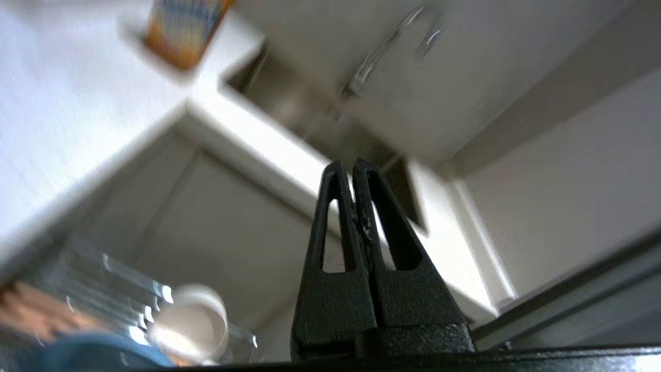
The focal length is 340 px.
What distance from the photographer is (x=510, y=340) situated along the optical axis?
2.211 feet

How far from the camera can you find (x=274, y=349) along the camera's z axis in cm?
64.9

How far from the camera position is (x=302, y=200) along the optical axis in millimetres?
512
